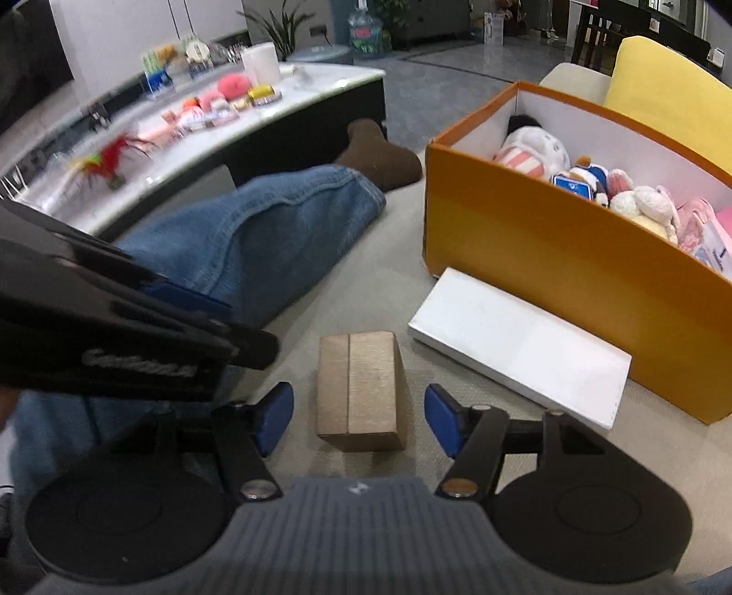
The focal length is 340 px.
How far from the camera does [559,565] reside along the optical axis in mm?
34

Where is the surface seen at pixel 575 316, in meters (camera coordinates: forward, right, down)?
(0.199, 0.143, 0.005)

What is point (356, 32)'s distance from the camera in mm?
1986

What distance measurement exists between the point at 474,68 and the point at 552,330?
2558 millimetres

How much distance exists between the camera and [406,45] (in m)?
2.242

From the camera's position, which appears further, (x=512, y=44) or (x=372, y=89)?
(x=512, y=44)

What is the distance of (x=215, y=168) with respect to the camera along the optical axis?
553 millimetres

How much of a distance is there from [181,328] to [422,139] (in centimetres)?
140.8

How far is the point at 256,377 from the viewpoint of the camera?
0.811 feet

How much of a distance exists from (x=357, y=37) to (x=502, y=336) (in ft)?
9.147

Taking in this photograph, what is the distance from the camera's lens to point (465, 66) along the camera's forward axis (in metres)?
1.960

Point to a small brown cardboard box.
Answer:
(362, 389)

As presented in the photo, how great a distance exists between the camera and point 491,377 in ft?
0.694

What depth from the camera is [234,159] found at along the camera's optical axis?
572 mm

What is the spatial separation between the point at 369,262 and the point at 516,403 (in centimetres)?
17.0

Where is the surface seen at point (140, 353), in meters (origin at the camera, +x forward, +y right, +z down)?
(0.078, -0.060, 0.012)

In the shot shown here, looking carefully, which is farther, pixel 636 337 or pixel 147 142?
pixel 147 142

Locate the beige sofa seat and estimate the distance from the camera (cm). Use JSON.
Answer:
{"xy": [380, 261], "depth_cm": 29.8}

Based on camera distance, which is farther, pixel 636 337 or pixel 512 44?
pixel 512 44
